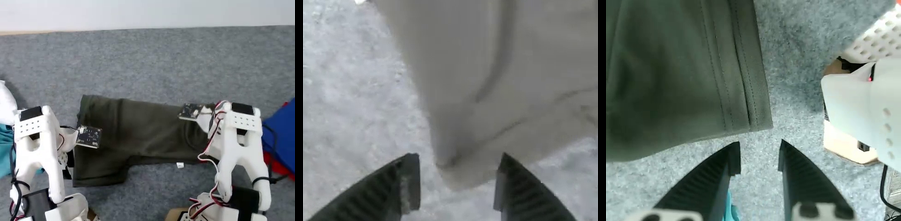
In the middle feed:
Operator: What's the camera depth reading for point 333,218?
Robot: From where the picture was taken, point 333,218 is about 96 millimeters away.
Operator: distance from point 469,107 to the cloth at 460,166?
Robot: Taking depth into account, point 469,107 and the cloth at 460,166 are 29 millimeters apart.
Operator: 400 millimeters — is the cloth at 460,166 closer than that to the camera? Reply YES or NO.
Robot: YES
